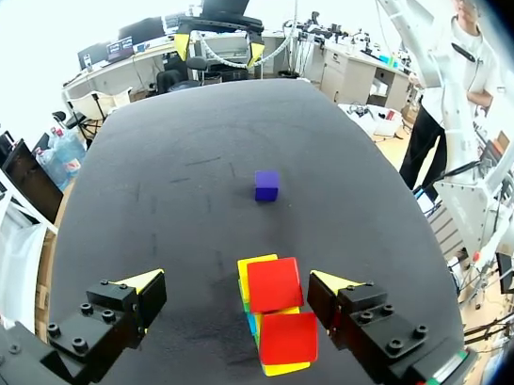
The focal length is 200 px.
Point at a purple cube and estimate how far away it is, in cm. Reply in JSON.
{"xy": [267, 178], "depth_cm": 27.2}
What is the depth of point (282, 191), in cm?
29.6
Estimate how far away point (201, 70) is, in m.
1.493
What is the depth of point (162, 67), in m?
2.181
